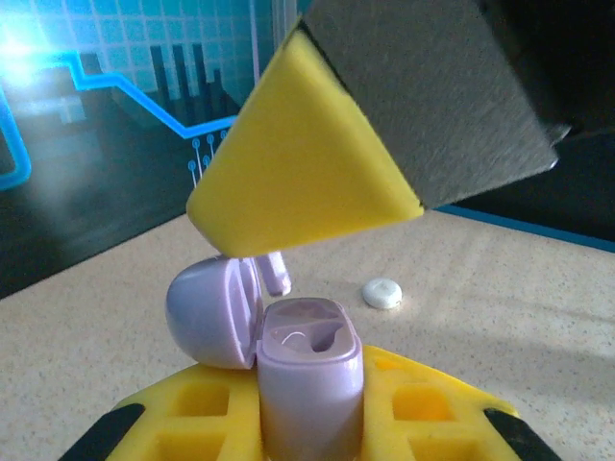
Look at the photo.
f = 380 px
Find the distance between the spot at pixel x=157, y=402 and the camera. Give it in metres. 0.063 meters
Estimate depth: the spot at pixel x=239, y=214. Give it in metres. 0.068 meters
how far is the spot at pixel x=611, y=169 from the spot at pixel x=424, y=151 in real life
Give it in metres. 0.711 meters
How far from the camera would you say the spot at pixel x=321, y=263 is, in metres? 0.568 meters
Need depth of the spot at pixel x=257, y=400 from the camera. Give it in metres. 0.063 meters
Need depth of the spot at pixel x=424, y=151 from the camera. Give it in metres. 0.061 meters
